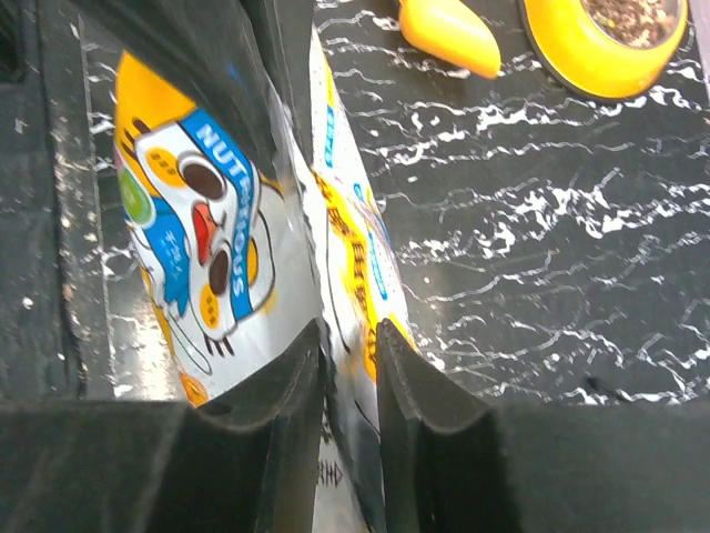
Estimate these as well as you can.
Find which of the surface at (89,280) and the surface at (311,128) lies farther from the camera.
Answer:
The surface at (89,280).
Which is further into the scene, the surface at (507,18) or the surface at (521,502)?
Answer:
The surface at (507,18).
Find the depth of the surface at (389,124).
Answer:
About 439 mm.
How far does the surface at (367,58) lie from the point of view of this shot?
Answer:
About 442 mm.
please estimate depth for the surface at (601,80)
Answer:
About 485 mm.
